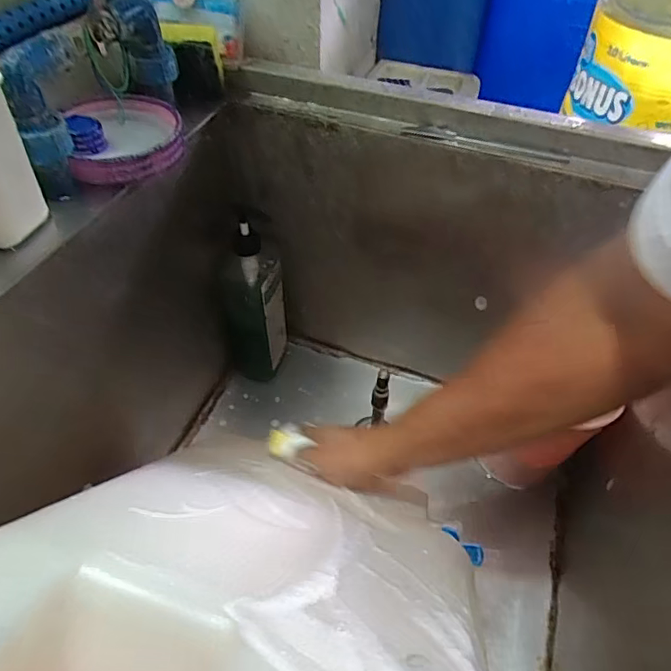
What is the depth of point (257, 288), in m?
0.699
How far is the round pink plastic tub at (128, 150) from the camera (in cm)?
49.8
